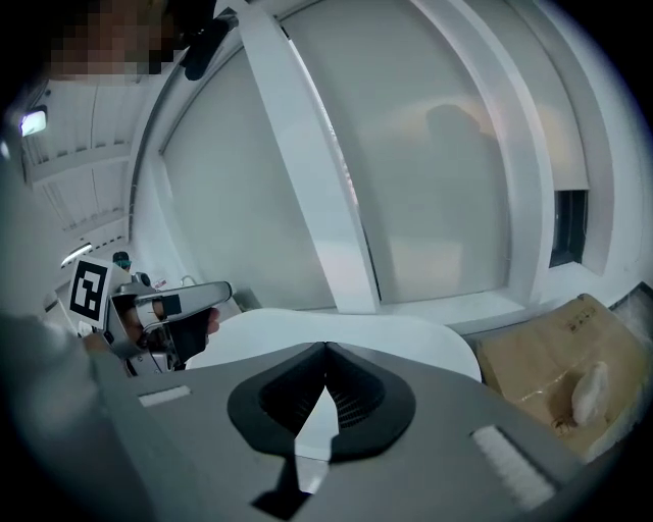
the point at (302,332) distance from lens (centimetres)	91.3
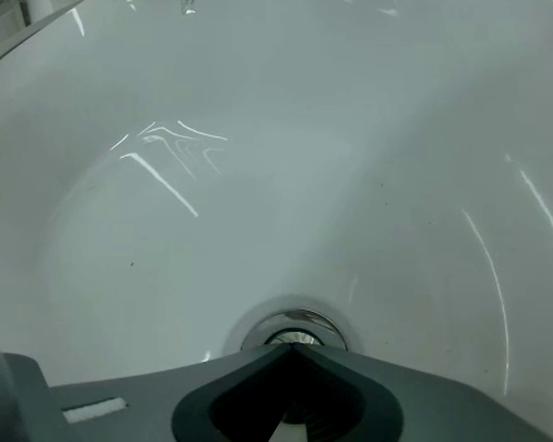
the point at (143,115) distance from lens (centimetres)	33.0
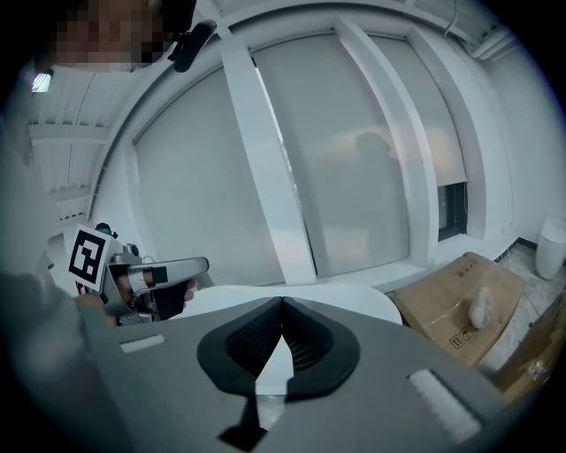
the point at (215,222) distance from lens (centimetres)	108.6
